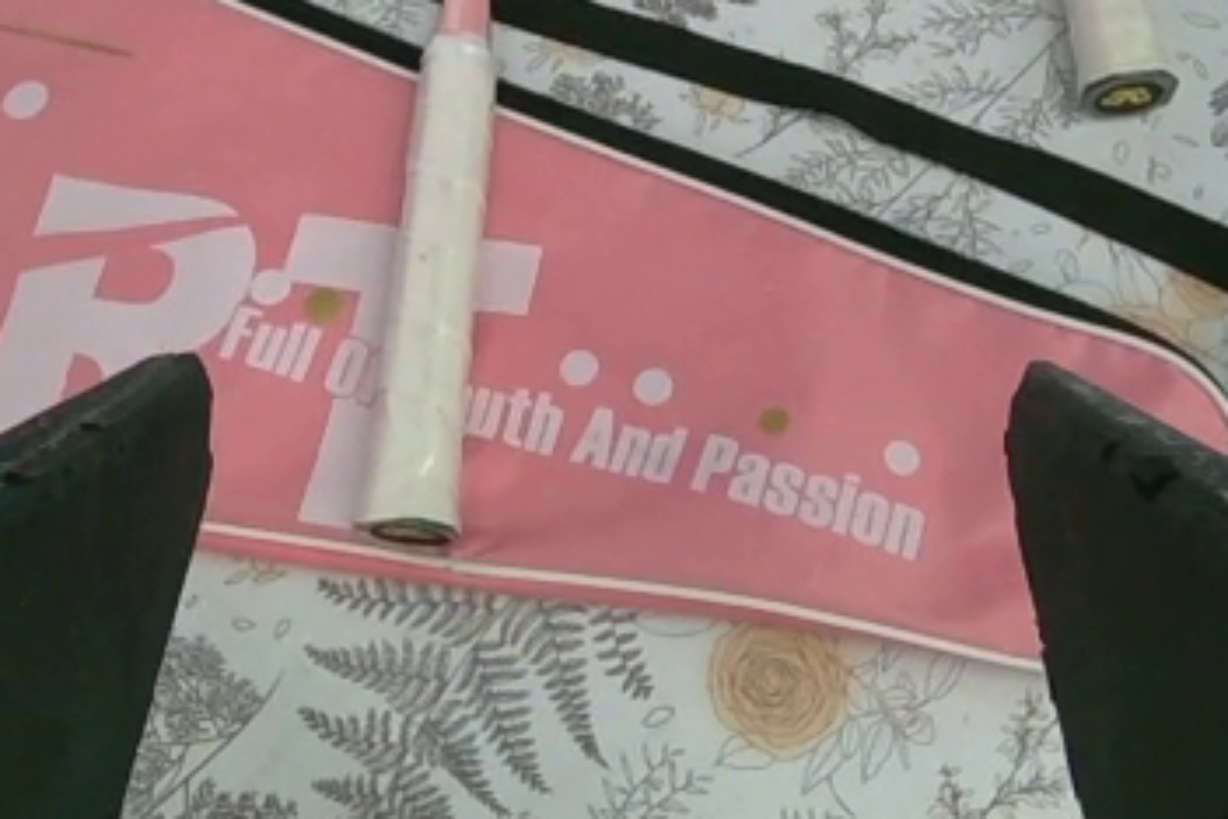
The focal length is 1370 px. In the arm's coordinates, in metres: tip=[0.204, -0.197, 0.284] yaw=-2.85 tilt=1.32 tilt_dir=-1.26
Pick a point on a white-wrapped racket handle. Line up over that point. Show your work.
White-wrapped racket handle: pixel (1128, 78)
Going straight down, the gripper lands at: (682, 694)
Error right in the picture ≈ 0.147 m
Error up in the picture ≈ 0.183 m
Picture right, in the arm's axes = (cos(yaw), sin(yaw)) = (cos(-2.85), sin(-2.85)) = (-0.958, -0.287)
Picture up, in the arm's axes = (-sin(yaw), cos(yaw)) = (0.287, -0.958)
Move = error right · picture right + error up · picture up = 0.147 · (-0.958, -0.287) + 0.183 · (0.287, -0.958) = (-0.088, -0.218) m
Target = tip + move = (0.204, -0.197) + (-0.088, -0.218) = (0.116, -0.415) m
Distance to move = √((-0.088)² + (-0.218)²) = 0.235 m
Lined up to begin with (within 0.02 m)? 0.235 ≥ 0.02, so no
